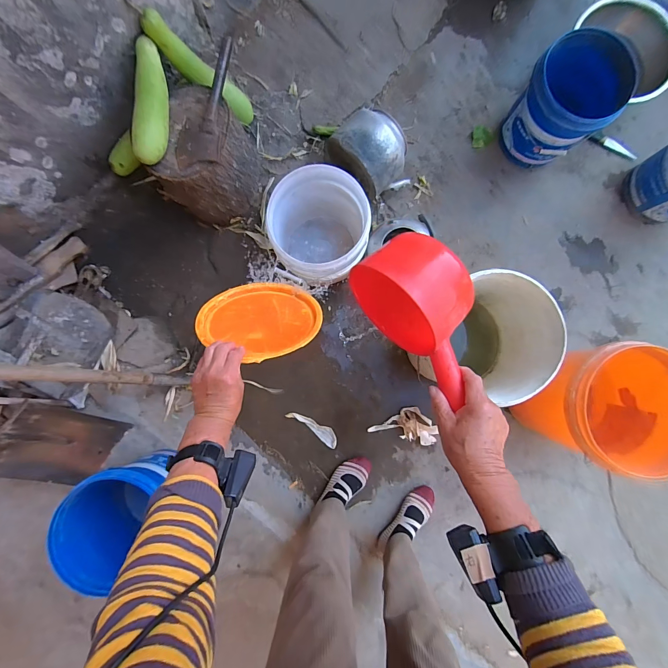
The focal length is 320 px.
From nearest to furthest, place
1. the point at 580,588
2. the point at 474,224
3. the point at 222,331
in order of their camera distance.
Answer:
the point at 580,588
the point at 222,331
the point at 474,224

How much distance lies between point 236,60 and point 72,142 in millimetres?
566

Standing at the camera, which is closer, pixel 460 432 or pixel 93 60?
pixel 460 432

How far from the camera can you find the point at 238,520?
3.223ft

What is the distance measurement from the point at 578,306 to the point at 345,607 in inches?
45.80

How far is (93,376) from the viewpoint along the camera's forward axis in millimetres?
832

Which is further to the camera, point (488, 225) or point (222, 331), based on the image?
point (488, 225)

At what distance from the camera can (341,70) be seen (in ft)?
3.572

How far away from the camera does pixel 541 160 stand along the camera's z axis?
1.096m

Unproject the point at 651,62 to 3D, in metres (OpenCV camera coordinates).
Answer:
(1.049, -0.898, 1.070)

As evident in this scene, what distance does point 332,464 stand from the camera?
1061 mm

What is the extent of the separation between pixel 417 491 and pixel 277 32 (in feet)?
5.135

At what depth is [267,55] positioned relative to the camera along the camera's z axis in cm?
106.0

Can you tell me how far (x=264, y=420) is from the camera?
1.073 meters

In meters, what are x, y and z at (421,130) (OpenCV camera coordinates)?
(0.306, -0.713, 1.133)

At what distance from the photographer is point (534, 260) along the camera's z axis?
1.145 metres

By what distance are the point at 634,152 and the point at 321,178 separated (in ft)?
3.697

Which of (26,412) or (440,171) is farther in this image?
(440,171)

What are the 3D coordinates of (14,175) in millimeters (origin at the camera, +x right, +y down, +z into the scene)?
(-803, -399, 814)

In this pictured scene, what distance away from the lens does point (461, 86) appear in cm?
114.8

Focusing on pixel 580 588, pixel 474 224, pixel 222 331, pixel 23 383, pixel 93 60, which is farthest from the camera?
pixel 474 224

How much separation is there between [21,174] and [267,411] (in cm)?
91.3

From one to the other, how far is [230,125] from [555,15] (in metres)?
1.214
